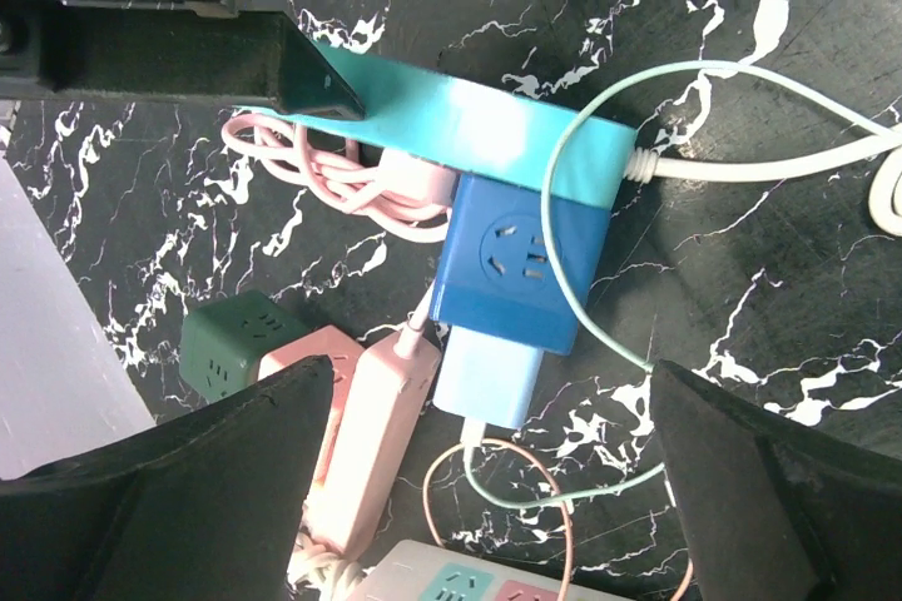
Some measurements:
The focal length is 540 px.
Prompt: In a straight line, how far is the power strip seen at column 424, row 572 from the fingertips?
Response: about 0.237 m

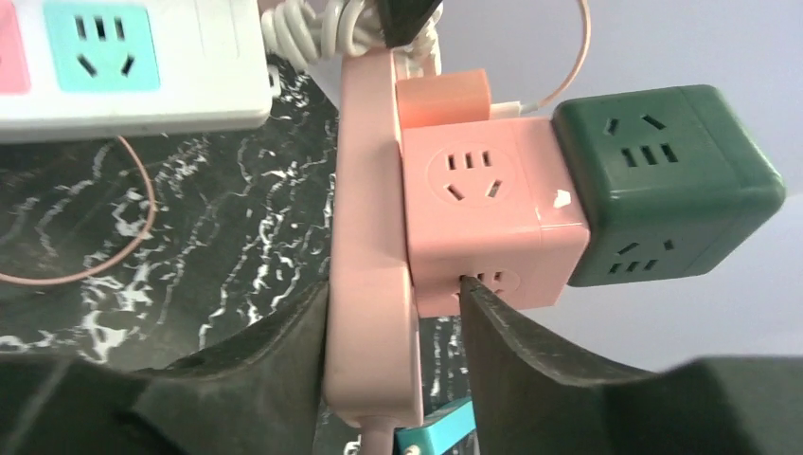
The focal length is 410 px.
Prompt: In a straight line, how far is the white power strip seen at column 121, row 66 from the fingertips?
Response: about 0.132 m

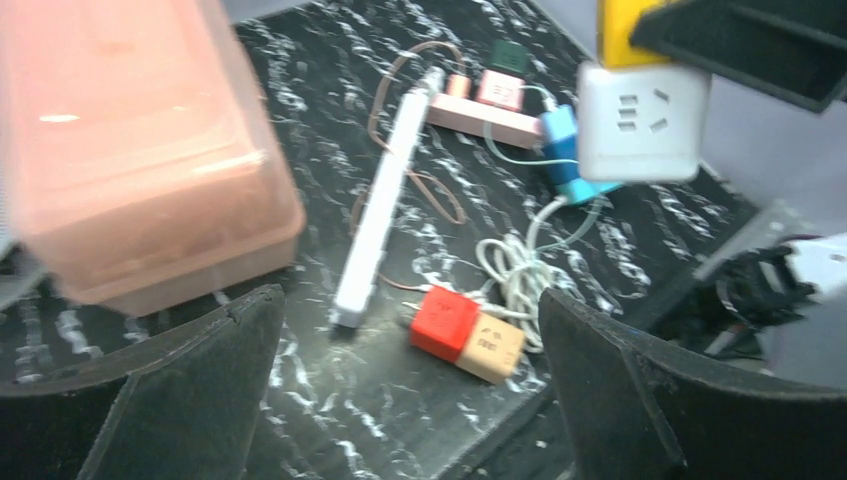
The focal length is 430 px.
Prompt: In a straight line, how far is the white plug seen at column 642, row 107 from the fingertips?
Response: about 0.149 m

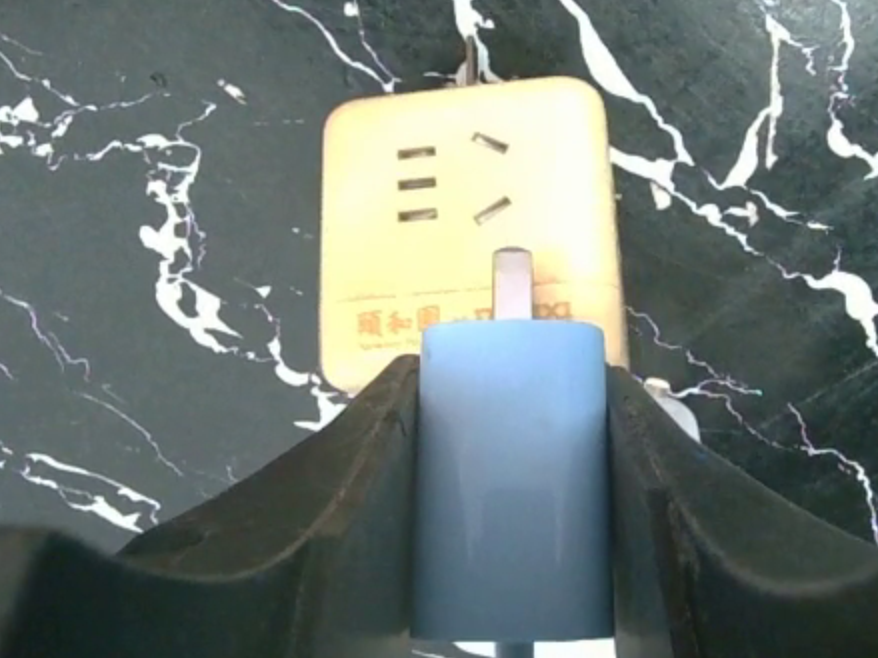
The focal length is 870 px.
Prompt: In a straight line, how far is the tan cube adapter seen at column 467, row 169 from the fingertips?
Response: about 0.040 m

